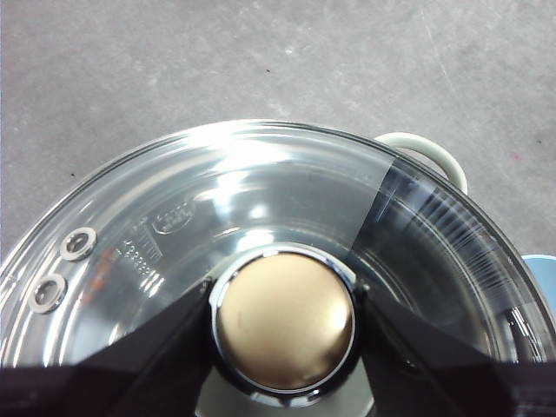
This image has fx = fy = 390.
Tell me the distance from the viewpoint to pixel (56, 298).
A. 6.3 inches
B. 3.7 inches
A. 6.3 inches
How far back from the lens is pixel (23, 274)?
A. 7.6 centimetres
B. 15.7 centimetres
B. 15.7 centimetres
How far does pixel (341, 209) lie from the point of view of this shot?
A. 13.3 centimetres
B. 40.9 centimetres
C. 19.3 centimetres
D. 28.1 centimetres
C. 19.3 centimetres
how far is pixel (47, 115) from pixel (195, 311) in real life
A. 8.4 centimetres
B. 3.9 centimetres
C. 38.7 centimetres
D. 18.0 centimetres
C. 38.7 centimetres
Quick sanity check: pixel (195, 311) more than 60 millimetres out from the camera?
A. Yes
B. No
A. Yes
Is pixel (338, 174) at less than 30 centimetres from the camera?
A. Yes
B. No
A. Yes
